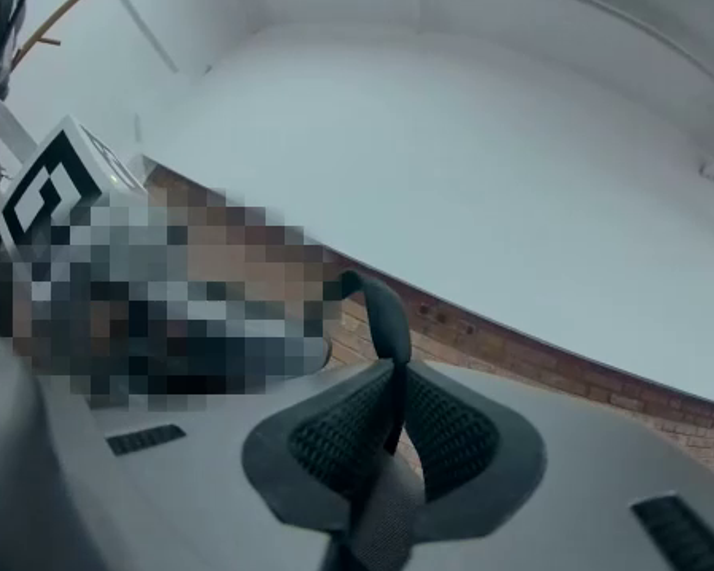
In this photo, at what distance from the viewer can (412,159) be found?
0.899 metres

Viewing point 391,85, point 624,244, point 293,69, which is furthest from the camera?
point 293,69

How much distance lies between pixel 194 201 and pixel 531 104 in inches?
78.46

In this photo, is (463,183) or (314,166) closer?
(463,183)

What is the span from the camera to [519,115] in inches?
31.51

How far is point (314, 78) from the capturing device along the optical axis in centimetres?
114.3

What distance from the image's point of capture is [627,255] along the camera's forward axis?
1.978 feet

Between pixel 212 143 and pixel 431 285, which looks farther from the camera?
pixel 212 143

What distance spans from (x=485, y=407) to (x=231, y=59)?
8.678ft

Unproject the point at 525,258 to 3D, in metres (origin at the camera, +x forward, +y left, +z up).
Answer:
(0.732, -0.603, 0.083)

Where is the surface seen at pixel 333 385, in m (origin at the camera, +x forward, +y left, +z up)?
(0.091, 0.010, -0.038)

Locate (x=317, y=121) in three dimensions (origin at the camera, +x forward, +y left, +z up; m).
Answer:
(1.064, 0.232, 0.814)

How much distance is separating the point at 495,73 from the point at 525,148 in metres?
0.565

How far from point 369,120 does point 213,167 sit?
90.0 cm

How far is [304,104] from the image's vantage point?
43.85 inches

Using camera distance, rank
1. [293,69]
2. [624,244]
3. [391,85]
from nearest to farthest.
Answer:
[624,244] → [391,85] → [293,69]

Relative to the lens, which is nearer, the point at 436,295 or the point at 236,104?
the point at 436,295

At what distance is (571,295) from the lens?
666 mm

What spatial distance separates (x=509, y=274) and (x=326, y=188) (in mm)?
805

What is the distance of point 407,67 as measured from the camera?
3.268 ft

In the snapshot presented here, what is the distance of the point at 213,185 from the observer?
116.5 cm

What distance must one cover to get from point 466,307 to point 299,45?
2.067 m

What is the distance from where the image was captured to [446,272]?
31.60 inches
